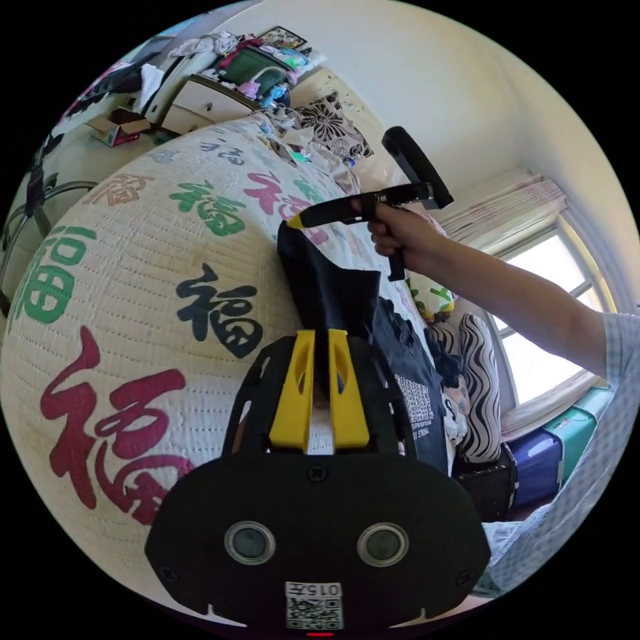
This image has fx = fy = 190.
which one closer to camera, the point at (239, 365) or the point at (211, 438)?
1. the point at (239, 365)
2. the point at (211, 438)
2
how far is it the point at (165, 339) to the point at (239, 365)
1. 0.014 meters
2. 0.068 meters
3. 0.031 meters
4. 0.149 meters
2
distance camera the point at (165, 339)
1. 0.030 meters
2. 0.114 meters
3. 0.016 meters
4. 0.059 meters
2
